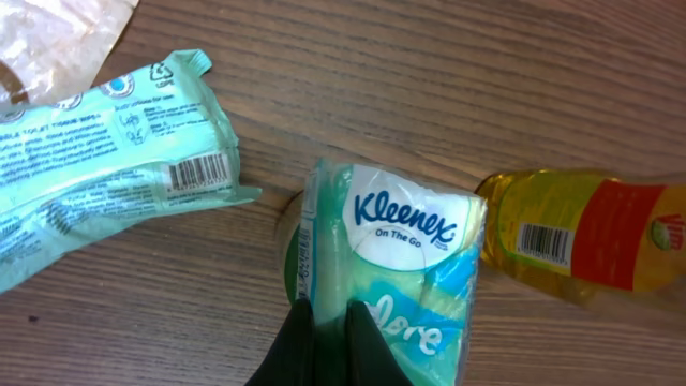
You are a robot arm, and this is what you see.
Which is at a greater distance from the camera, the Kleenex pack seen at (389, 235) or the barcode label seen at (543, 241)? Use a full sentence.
Of the two, the Kleenex pack seen at (389, 235) and the barcode label seen at (543, 241), the farther is the barcode label.
